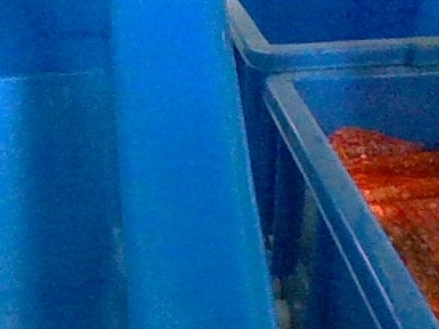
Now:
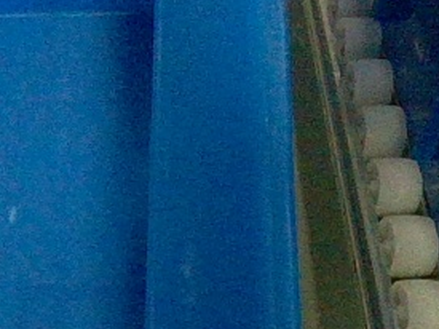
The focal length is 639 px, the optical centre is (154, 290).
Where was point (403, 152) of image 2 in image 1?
out of view
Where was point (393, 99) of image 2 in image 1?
[287, 328]
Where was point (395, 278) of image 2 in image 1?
out of view
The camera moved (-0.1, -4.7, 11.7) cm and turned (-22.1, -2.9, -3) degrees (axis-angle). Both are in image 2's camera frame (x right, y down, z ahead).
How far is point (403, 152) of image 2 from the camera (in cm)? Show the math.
Match in image 1: out of view, so can't triangulate
Estimated depth ≈ 33.6 cm
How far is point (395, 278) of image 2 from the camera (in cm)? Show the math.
Match in image 1: out of view, so can't triangulate
Estimated depth ≈ 30.5 cm
